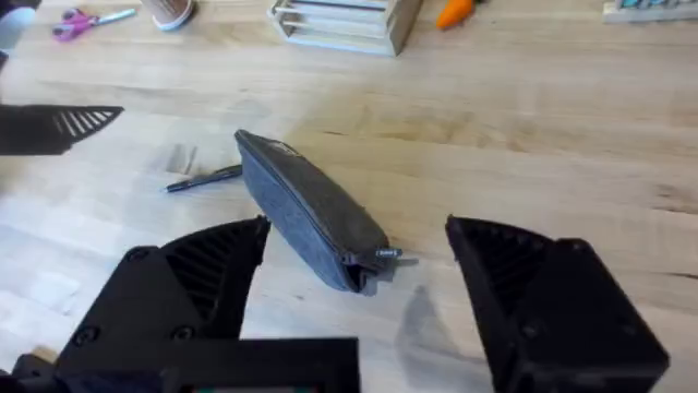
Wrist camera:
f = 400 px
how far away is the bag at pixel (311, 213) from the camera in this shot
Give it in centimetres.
39.3
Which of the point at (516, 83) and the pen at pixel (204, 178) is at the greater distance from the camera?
pen at pixel (204, 178)
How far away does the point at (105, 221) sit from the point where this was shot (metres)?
0.605
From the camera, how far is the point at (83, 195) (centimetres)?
63.7
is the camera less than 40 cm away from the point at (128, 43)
no
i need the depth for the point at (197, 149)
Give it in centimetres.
59.7
